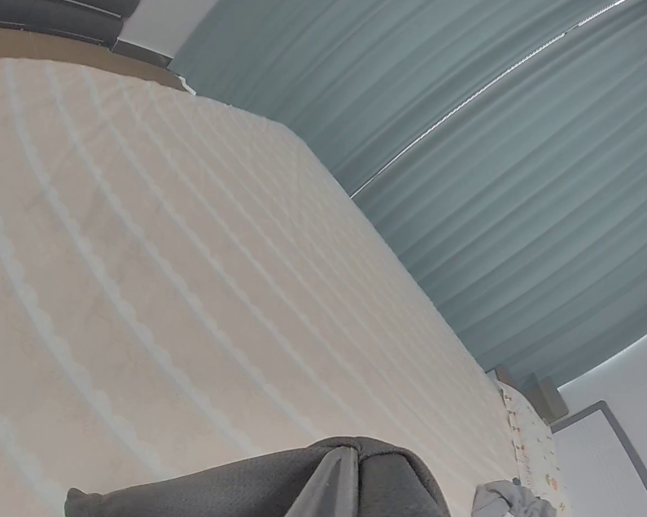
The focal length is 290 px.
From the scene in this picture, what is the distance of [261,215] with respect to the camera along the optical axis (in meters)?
0.592

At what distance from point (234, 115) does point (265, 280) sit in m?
0.652

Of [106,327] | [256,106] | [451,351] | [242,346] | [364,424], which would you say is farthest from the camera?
[256,106]

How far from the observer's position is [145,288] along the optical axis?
30.0cm

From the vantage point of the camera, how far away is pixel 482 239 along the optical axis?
140.0cm

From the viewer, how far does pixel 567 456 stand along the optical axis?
0.901 meters

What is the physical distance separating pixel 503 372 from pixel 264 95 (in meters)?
2.184

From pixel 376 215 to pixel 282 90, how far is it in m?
0.922

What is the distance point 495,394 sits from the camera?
1096 mm

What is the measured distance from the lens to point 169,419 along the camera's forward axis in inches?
8.86

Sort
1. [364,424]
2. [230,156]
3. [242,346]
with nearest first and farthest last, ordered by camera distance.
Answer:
[242,346] < [364,424] < [230,156]

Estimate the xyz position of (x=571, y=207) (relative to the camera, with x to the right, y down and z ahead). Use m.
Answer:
(1.248, -0.308, 1.189)

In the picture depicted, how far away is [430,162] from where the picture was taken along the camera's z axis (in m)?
1.425

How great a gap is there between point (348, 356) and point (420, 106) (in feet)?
4.518

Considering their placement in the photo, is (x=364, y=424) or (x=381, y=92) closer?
(x=364, y=424)

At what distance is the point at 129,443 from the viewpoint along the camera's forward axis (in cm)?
18.7

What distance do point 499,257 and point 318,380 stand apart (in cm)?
136.8

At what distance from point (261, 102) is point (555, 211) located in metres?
1.748

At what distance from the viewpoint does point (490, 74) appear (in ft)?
3.995

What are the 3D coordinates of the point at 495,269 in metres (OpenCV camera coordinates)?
(0.913, 0.038, 1.401)

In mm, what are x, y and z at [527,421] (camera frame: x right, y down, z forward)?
(869, 683, 943)

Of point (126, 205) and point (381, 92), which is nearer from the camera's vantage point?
point (126, 205)
